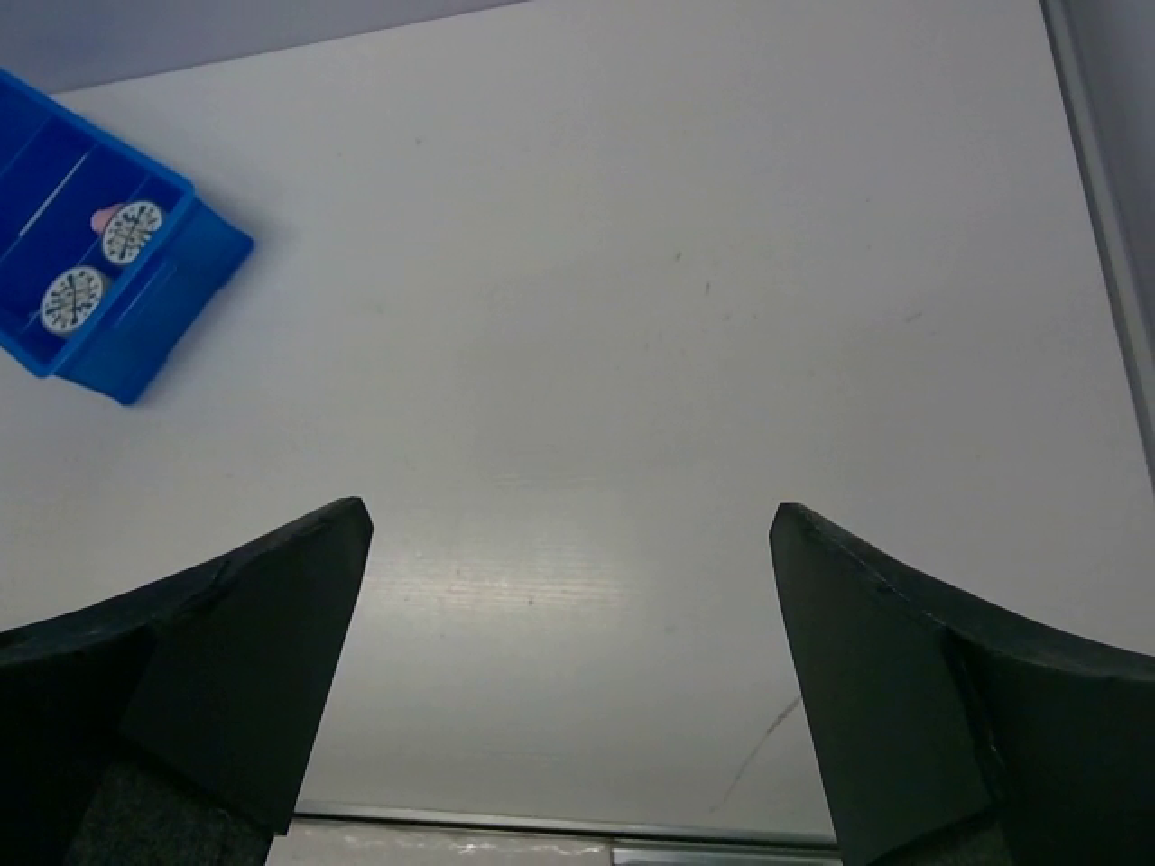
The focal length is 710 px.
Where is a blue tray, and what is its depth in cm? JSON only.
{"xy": [65, 170], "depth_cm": 71.1}
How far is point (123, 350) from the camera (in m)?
0.592
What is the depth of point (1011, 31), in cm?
54.6
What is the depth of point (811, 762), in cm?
43.2
